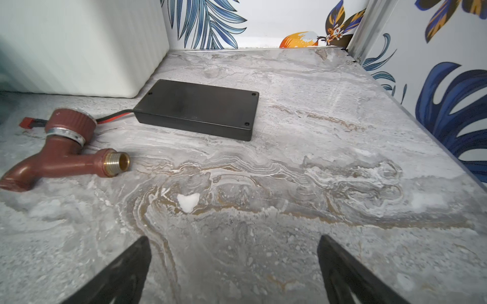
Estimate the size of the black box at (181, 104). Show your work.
Physical span ≈ 14.2 cm
Opposite edges: (142, 97), (255, 117)
Apparent span = √((255 - 142)² + (117 - 97)²) = 115 px
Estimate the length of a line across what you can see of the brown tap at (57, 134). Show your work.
Physical span ≈ 6.9 cm
Opposite edges: (54, 110), (65, 177)
Apparent span = √((65 - 54)² + (177 - 110)²) = 68 px
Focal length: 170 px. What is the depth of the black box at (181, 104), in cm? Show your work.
Depth = focal length × physical span / apparent span = 170 × 14.2 / 115 = 21.0 cm
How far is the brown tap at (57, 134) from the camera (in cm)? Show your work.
Depth = focal length × physical span / apparent span = 170 × 6.9 / 68 = 17.2 cm
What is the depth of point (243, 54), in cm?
35.5
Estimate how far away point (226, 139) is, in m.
0.213
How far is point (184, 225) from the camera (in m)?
0.150
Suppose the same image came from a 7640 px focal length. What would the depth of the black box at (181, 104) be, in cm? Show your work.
Depth = focal length × physical span / apparent span = 7640 × 14.2 / 115 = 943.4 cm
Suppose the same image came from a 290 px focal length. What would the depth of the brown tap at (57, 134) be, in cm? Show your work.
Depth = focal length × physical span / apparent span = 290 × 6.9 / 68 = 29.4 cm
